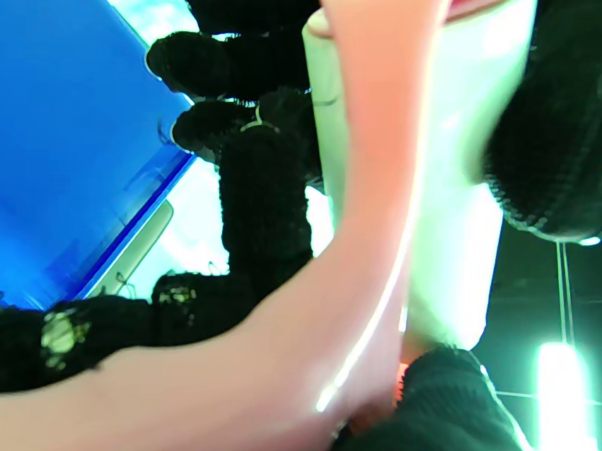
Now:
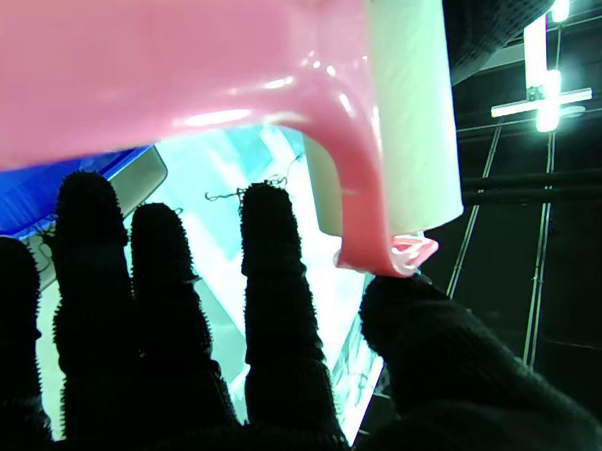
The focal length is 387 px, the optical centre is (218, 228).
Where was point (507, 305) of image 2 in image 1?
[533, 272]
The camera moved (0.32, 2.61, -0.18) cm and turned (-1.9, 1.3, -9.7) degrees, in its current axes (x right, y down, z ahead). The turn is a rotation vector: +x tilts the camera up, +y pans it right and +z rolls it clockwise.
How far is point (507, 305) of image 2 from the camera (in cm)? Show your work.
Match in image 1: (533, 272)
Lens distortion: small
Without the rotation = (533, 272) rotated by (1.9, -1.3, 9.7) degrees = (507, 309)
Disparity in y = 309 - 305 = 4 px, too small to triangulate
Depth by eye ≈ 238.4 cm
